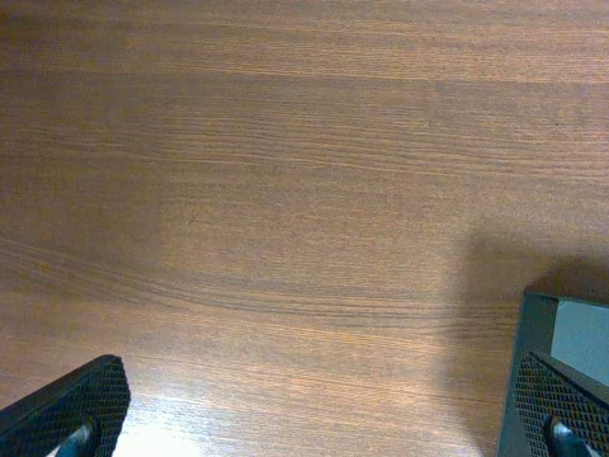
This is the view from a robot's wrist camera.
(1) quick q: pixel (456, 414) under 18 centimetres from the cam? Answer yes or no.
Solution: No
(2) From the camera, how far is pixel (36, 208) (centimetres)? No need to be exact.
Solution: ~51 centimetres
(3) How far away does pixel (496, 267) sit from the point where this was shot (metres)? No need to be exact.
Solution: ~0.42 metres
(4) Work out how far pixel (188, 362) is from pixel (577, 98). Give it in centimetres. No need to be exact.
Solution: ~51 centimetres
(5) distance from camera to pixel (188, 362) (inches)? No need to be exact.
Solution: ~18 inches
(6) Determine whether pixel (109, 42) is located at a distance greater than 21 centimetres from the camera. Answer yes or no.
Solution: Yes
